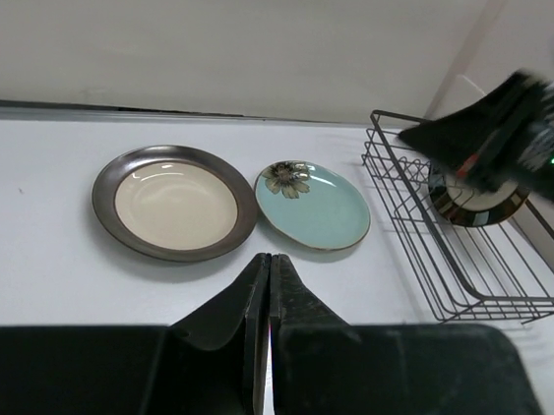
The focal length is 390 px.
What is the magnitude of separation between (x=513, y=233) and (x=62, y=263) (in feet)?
2.673

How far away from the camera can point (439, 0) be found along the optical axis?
2.575ft

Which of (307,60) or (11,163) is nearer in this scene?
(11,163)

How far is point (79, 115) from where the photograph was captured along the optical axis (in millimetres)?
642

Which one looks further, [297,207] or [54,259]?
[297,207]

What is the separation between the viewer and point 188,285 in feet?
1.564

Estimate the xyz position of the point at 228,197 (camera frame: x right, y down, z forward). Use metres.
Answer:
(-0.073, -0.015, 0.589)

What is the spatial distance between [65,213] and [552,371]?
2.373 ft

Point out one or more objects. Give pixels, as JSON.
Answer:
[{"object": "rack", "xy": [460, 263]}]

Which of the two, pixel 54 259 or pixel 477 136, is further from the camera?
pixel 54 259

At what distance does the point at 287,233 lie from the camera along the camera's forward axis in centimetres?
56.5

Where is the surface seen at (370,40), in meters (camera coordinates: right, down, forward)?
(0.192, -0.343, 0.793)

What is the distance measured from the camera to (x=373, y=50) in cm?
81.4

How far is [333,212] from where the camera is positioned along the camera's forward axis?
0.644 meters

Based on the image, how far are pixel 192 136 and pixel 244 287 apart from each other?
0.620m

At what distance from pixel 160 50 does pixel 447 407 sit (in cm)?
70.9

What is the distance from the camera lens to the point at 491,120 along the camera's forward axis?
1.033ft

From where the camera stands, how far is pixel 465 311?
0.530 m
